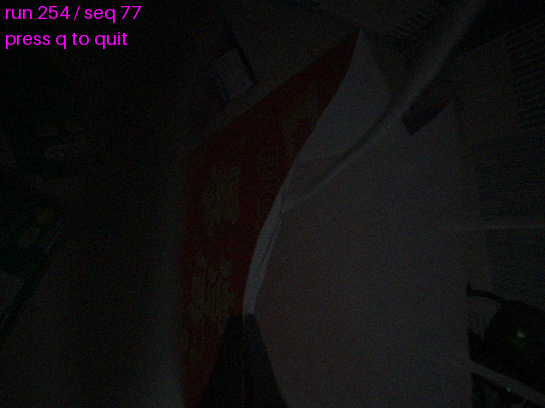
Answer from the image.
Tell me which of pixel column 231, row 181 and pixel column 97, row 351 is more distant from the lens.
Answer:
pixel column 97, row 351
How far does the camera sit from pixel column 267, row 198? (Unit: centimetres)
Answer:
roughly 10.3 cm
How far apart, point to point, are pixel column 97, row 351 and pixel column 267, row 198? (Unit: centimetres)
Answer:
roughly 29.4 cm
